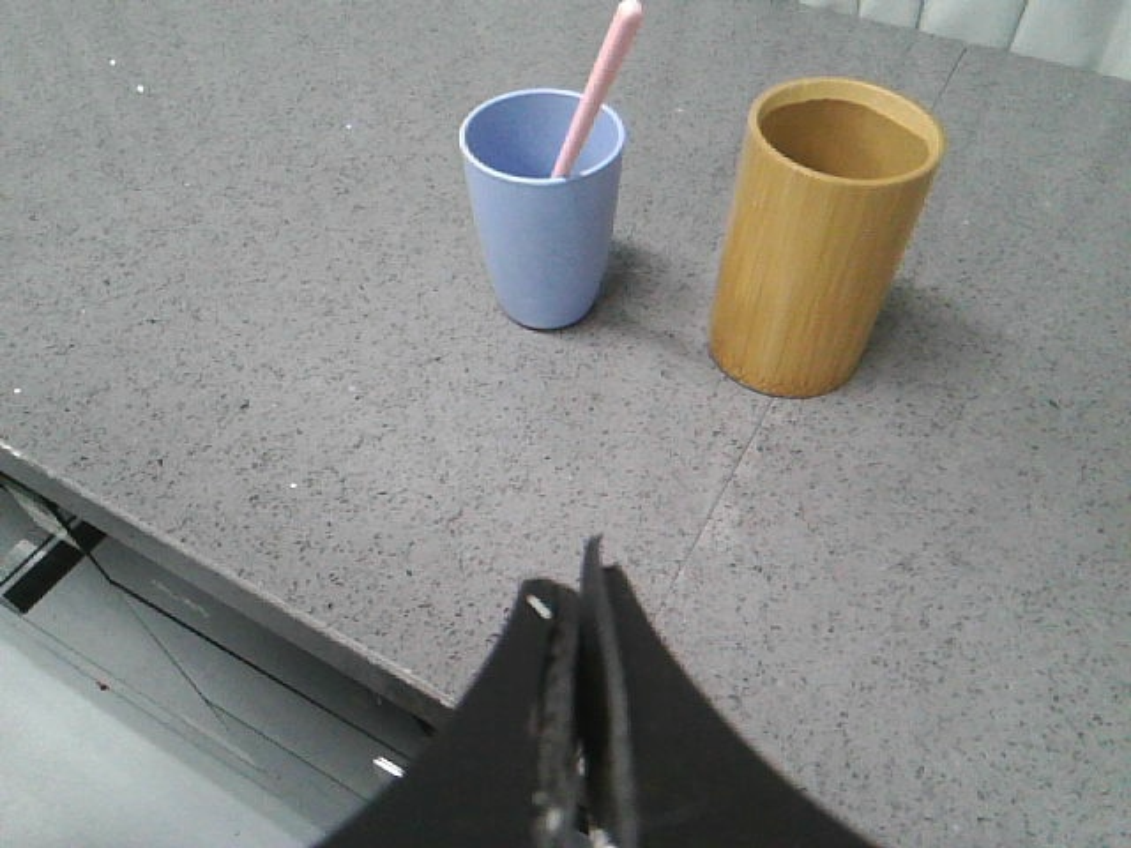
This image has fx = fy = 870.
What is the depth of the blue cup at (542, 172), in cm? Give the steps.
Actual size ≈ 12.0 cm
Edges: (542, 89), (542, 327)
Size in the image = 327 − 89 = 238 px
Depth = focal length × actual size ÷ size in the image = 870 × 12.0 ÷ 238 = 43.9 cm
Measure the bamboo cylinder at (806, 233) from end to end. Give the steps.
Actual size ≈ 14.8 cm
Edges: (748, 384), (865, 83)
Size in the image = √((865 − 748)² + (384 − 83)²) = 323 px
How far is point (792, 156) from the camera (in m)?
0.418
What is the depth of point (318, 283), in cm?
50.3
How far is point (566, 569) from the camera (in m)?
0.380
